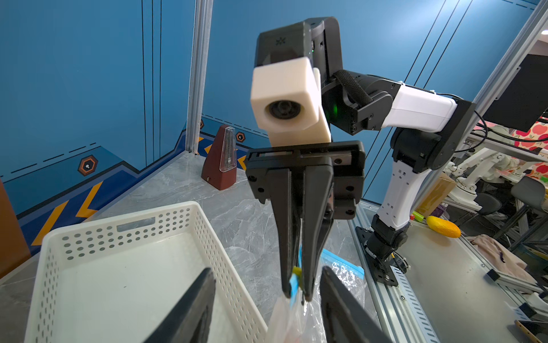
Operator: What lateral offset do the fingertips have to make up to be aligned with the white perforated basket at (118, 267), in inches?
Robot: Best guess: 11.7 in to the left.
Operator: Along the gripper's pointing direction, would the white perforated basket at (118, 267) lie beyond a 17 in advance?
Robot: nope
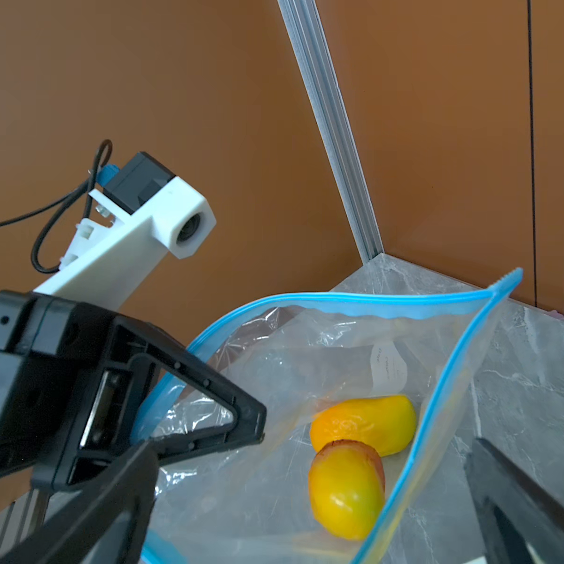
Operator: What lateral offset do the fingertips have to make up to be aligned with the mango at (345, 471), in inches?
Robot: Best guess: 0.9 in to the right.
Operator: Along the gripper's pointing direction, would the mango at (345, 471) lie beyond a 2 in advance?
Robot: yep
